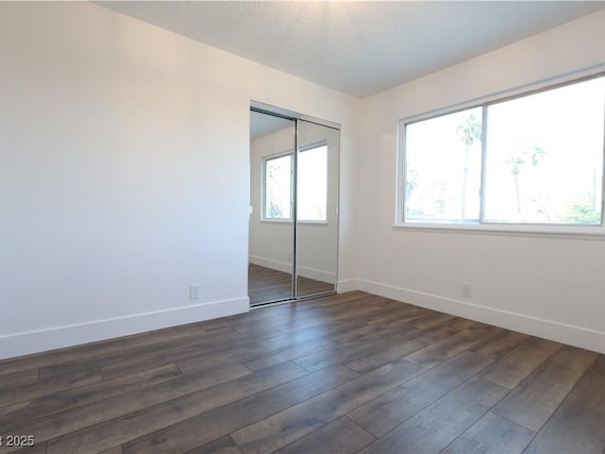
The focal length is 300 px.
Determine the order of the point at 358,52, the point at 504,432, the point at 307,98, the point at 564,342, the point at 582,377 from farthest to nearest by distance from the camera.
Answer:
the point at 307,98
the point at 358,52
the point at 564,342
the point at 582,377
the point at 504,432

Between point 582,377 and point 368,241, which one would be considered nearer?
point 582,377

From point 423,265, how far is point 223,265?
2.17 m

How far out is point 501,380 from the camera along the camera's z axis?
1.84 meters

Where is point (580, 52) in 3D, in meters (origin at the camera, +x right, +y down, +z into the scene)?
(2.16, -1.36, 2.28)

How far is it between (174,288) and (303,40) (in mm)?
2506

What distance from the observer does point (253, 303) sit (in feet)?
11.1

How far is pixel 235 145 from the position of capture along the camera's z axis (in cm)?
308

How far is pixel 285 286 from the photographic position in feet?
12.7

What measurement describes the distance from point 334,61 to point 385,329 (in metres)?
2.66

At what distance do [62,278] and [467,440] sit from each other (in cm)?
276

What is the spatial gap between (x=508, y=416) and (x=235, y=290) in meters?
2.40

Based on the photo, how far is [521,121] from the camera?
8.78ft

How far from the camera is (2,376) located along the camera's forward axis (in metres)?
1.90

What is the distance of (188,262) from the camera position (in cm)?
286

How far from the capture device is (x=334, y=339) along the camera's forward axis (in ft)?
8.08

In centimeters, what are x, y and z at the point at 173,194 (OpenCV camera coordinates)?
(-114, -29, 276)

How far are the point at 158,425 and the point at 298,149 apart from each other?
300 cm

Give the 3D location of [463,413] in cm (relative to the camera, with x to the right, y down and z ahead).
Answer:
(83, 96, 153)

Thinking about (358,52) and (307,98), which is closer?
(358,52)

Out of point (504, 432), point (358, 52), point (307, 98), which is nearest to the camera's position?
point (504, 432)

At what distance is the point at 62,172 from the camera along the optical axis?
2.31 m

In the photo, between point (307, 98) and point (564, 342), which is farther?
point (307, 98)
